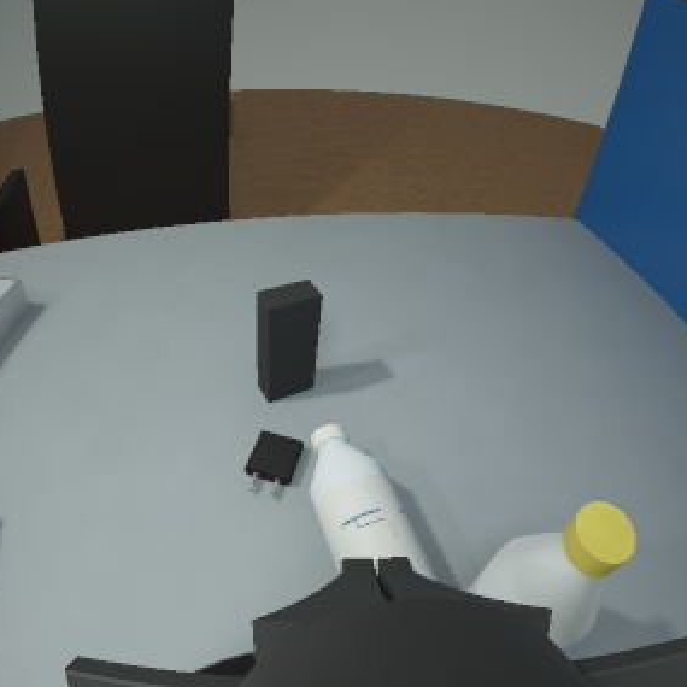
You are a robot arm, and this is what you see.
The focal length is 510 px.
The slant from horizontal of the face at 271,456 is 1 deg.
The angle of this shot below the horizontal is 41 deg.
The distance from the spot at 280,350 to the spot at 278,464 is 0.098 metres.
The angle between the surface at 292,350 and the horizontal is 90 deg.
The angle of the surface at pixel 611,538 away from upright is 90 deg.
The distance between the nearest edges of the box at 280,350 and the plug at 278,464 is 0.043 metres.
